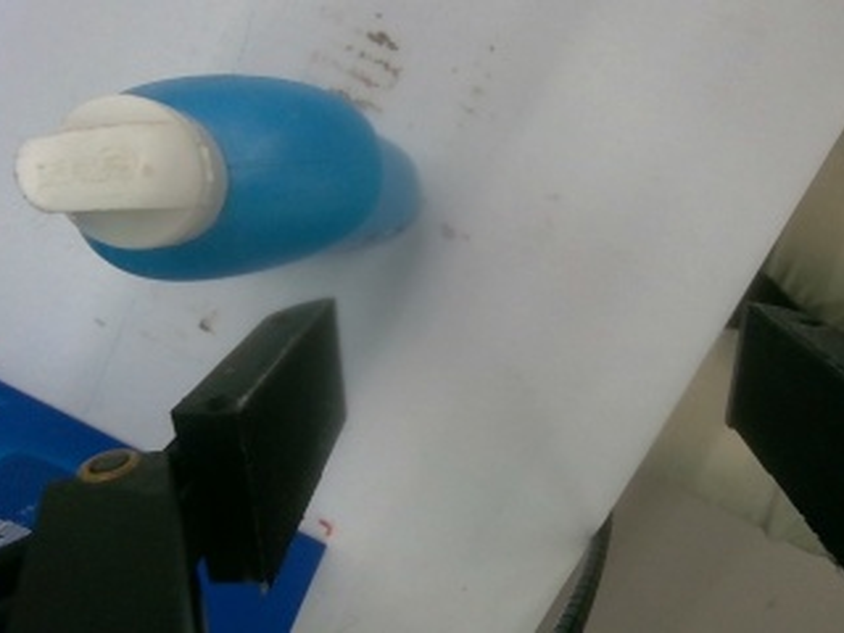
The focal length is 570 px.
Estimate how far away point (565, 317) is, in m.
0.321
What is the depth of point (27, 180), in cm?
11.2
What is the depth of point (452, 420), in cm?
32.9
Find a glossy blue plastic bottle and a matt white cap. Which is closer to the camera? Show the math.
Glossy blue plastic bottle: pixel (278, 178), depth ≈ 14.4 cm
Matt white cap: pixel (120, 172), depth ≈ 11.4 cm
Comparison: 11.4 < 14.4
Closer to the camera: matt white cap
